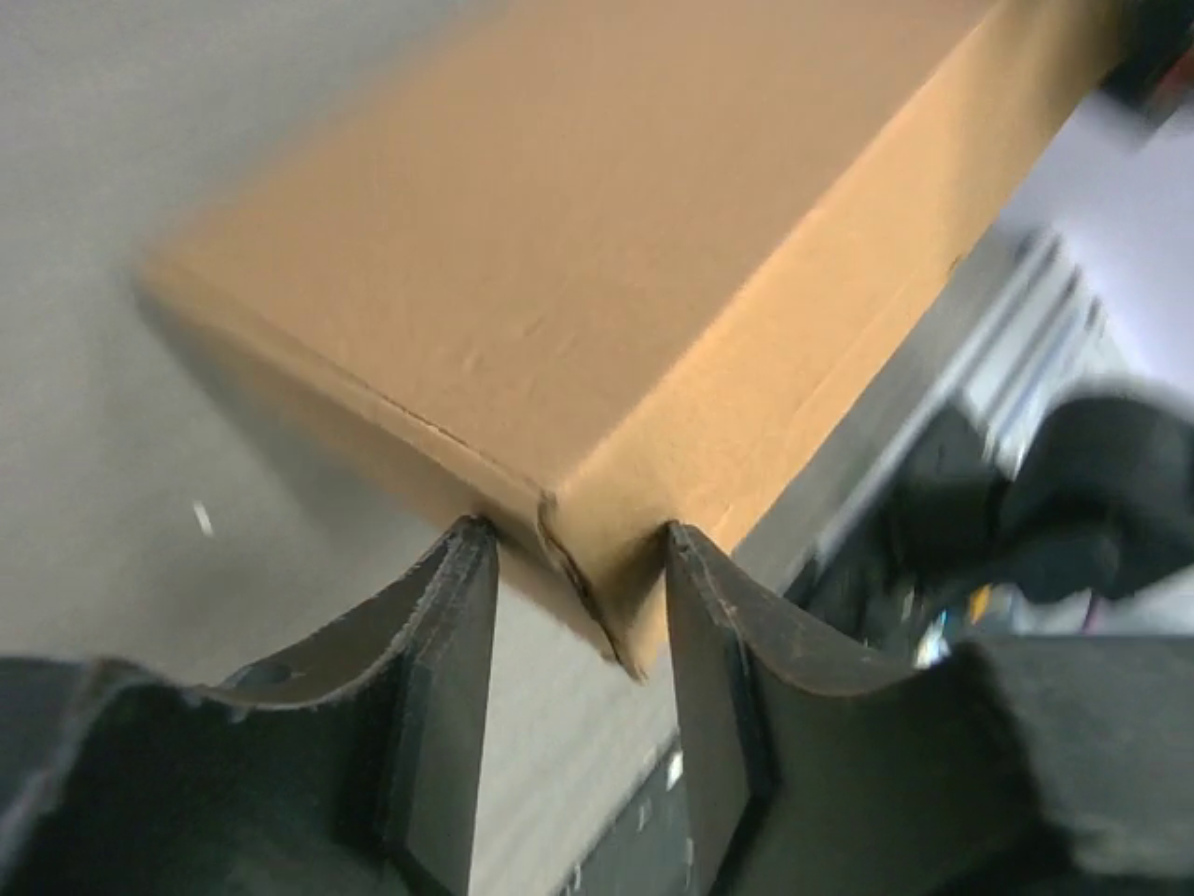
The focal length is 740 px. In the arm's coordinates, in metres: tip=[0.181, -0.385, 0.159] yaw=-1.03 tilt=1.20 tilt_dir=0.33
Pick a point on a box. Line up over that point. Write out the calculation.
Box: pixel (594, 266)
Spot straight below the gripper: (582, 541)
Gap right in the picture: about -0.002 m
Gap up in the picture: about 0.058 m
Picture right, in the arm's axes = (cos(yaw), sin(yaw)) = (cos(-1.03), sin(-1.03)) = (0.515, -0.857)
Picture up, in the arm's axes = (-sin(yaw), cos(yaw)) = (0.857, 0.515)
Move = gap right * picture right + gap up * picture up = -0.002 * (0.515, -0.857) + 0.058 * (0.857, 0.515) = (0.049, 0.032) m
New position = tip + move = (0.181, -0.385) + (0.049, 0.032) = (0.230, -0.353) m
Distance to move = sqrt(0.049^2 + 0.032^2) = 0.059 m
Lined up already (within 0.02 m)? 0.059 >= 0.02, so no
